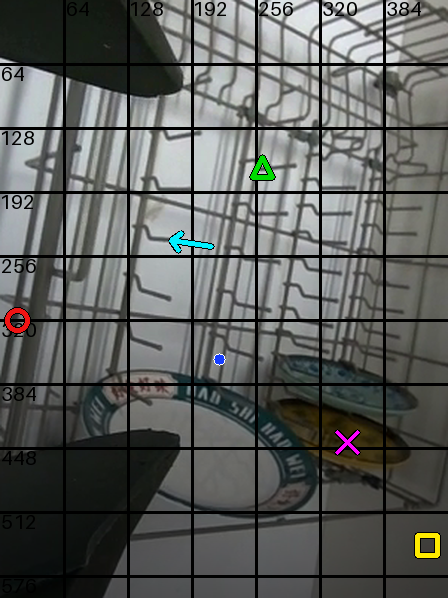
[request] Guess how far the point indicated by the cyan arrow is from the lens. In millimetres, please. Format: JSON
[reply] {"estimate_mm": 569}
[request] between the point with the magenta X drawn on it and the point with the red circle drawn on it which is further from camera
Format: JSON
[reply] {"estimate": "point with the magenta X drawn on it"}
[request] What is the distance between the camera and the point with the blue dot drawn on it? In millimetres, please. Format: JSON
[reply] {"estimate_mm": 622}
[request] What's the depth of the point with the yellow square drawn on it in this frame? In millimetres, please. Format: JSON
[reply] {"estimate_mm": 633}
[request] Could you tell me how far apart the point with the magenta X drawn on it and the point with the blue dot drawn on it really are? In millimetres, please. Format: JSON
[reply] {"estimate_mm": 161}
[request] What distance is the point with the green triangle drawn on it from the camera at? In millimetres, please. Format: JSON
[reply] {"estimate_mm": 617}
